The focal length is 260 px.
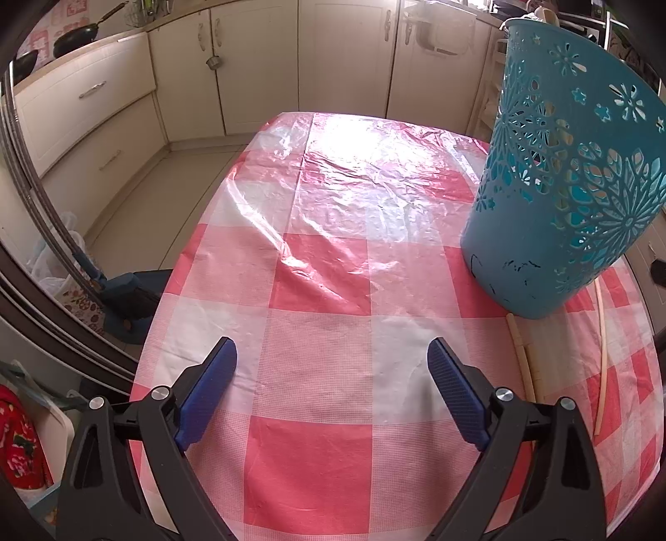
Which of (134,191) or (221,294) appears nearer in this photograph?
(221,294)

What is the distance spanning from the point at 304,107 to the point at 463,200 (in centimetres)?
98.8

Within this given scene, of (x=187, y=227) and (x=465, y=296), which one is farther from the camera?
(x=187, y=227)

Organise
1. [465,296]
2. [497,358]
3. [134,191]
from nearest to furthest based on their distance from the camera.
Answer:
[497,358]
[465,296]
[134,191]

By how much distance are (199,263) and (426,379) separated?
145 millimetres

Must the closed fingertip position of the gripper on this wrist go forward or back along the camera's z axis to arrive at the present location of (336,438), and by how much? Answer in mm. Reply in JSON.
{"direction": "back", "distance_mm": 36}

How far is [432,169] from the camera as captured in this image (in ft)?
0.753

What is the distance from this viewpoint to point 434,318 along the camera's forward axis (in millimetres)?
134

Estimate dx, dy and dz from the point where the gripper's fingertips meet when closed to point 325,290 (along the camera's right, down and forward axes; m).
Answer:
(-0.003, -0.024, 0.010)

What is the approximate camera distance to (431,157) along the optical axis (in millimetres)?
245

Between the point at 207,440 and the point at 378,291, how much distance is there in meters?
0.119

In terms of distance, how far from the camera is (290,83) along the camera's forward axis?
0.835 meters

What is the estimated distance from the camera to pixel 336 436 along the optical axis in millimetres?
95

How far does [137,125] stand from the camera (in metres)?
0.775

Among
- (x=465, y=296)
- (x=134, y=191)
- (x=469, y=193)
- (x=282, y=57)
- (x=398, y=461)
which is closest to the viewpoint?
(x=398, y=461)

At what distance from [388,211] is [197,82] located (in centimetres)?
118.2

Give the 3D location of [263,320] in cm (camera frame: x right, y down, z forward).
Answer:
(-3.5, 2.6, 12.8)

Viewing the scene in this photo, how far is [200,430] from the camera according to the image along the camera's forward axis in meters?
0.066

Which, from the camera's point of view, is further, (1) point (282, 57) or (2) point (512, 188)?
(1) point (282, 57)

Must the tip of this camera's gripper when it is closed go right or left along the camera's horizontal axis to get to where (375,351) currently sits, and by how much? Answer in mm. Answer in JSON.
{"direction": "right", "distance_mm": 22}

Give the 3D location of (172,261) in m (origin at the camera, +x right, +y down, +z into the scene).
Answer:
(-0.494, -0.029, 0.690)

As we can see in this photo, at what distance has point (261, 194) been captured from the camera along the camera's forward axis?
188 millimetres

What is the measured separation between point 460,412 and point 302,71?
1115 mm

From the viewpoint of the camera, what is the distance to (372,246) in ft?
0.535

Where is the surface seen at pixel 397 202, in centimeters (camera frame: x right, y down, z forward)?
(5.2, -5.4, 19.2)

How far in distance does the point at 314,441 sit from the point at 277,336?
0.180 feet

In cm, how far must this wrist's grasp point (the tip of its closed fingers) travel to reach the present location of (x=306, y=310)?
1.9
